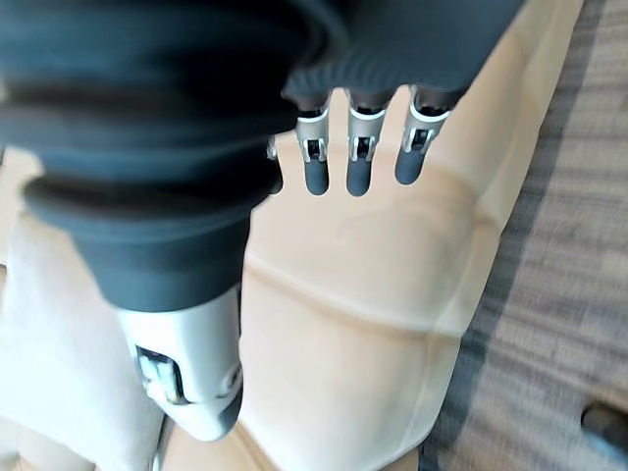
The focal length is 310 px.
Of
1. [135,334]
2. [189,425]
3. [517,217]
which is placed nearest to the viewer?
[135,334]

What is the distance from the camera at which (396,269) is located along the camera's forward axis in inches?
14.29

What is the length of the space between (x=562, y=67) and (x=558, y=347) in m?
0.517

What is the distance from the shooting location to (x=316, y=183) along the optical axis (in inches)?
7.23

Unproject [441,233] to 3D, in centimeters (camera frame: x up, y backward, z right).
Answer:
(2.2, -39.1, 17.6)

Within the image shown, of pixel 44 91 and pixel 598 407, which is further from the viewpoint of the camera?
pixel 598 407

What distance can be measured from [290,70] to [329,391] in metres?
0.349

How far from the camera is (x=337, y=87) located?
83 mm

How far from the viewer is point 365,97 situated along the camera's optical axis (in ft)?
0.375

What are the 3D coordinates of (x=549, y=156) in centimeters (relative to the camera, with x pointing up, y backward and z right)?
(17.3, -57.4, 45.7)

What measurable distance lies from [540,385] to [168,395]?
0.662 metres

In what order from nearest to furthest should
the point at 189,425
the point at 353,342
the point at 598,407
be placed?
the point at 189,425
the point at 353,342
the point at 598,407

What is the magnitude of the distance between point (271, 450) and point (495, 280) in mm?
499

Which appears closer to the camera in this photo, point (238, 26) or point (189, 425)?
point (238, 26)

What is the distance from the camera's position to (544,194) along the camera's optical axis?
0.570m

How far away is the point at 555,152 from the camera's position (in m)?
0.569

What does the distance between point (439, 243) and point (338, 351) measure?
0.181m

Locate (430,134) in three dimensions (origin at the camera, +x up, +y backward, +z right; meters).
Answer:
(0.054, -0.145, 0.060)

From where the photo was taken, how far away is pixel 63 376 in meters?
0.523

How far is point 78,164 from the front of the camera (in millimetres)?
45

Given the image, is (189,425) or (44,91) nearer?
(44,91)

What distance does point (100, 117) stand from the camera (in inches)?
1.67

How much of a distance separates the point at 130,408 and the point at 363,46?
61.9cm
